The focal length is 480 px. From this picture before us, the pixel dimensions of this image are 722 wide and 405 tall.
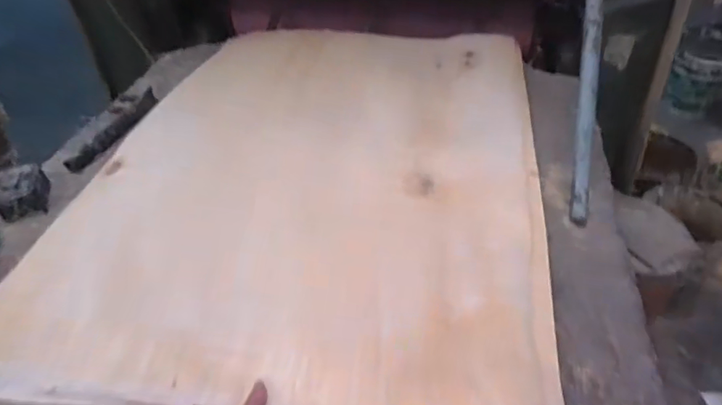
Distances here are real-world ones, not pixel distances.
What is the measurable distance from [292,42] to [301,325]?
3.279ft

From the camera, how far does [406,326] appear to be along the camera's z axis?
2.197 ft

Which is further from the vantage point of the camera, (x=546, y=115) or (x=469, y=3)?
(x=469, y=3)

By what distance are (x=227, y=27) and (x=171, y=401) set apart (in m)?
1.536

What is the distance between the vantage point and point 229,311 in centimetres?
71.3

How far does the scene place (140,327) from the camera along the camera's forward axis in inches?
27.82

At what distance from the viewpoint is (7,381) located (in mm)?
673

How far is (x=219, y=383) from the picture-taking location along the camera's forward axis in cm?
64.2

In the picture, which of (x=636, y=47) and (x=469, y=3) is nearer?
(x=636, y=47)

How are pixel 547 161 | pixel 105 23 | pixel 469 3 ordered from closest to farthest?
pixel 547 161, pixel 105 23, pixel 469 3

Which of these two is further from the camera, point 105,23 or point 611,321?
point 105,23

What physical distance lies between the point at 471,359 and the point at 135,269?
21.26 inches

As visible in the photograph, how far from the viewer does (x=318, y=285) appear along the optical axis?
72.6cm

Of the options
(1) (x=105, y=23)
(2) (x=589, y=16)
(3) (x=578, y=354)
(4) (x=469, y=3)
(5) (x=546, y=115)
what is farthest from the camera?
(4) (x=469, y=3)

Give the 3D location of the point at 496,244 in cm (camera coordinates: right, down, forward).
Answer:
(22.2, 7.0, 75.3)

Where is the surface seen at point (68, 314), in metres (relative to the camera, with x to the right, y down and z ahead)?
(-0.423, 0.167, 0.729)

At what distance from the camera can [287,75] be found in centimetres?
123.3

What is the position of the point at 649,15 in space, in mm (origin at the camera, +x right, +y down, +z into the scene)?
(731, -471, 1169)

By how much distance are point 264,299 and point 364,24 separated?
4.208ft

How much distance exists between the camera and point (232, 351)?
2.194 ft

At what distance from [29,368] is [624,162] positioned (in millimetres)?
1453

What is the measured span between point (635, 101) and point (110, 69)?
5.025 ft

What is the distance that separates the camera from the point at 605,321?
0.681 m
